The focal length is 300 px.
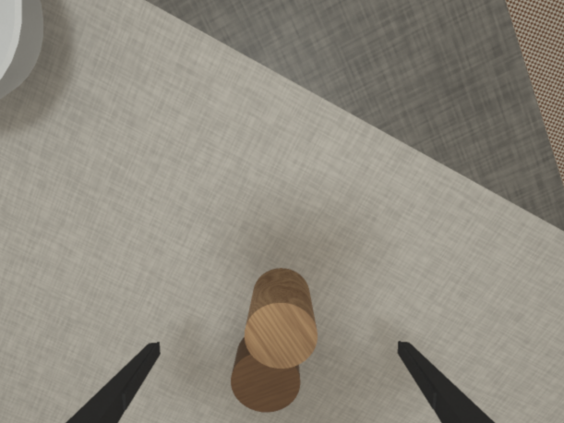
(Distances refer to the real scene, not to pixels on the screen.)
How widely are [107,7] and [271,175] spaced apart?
0.128 meters

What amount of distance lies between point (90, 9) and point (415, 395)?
31.6 cm

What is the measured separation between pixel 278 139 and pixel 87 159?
116 mm

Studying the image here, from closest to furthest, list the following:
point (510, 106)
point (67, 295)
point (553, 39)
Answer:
1. point (510, 106)
2. point (67, 295)
3. point (553, 39)

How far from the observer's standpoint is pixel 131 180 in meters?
0.181

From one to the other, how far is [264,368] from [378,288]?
86 mm

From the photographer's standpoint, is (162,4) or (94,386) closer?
(162,4)

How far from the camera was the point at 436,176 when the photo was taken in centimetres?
18.0

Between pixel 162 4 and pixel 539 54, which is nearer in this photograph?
pixel 162 4

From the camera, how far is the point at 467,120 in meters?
0.174

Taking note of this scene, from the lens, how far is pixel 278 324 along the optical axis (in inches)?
5.94

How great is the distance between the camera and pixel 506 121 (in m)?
0.174

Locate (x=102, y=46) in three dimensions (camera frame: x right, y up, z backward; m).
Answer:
(-0.101, 0.093, -0.165)

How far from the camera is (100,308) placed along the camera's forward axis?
7.81 inches

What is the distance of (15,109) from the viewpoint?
0.172 metres

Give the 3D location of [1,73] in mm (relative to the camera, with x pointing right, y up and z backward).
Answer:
(-128, 63, -133)

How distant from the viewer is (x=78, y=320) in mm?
200
